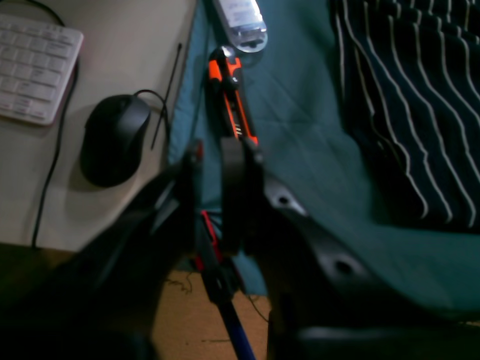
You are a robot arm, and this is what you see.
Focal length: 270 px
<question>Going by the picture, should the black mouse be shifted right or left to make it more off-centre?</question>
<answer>left</answer>
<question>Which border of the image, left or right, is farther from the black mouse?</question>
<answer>right</answer>
